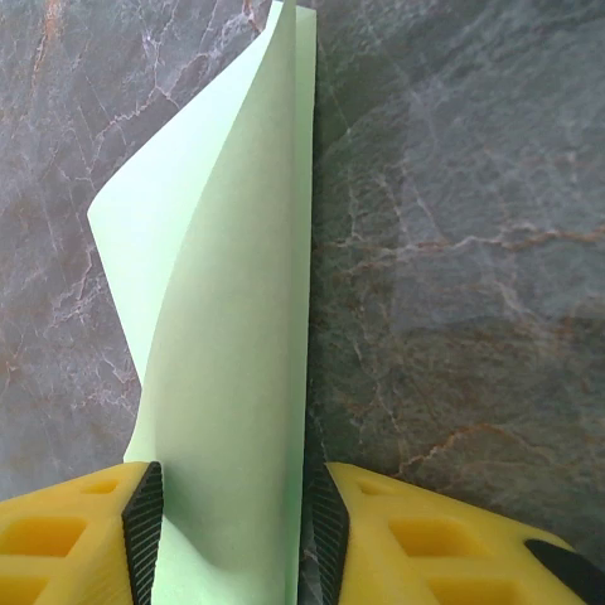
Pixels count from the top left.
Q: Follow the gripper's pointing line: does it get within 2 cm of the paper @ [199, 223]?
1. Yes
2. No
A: 2
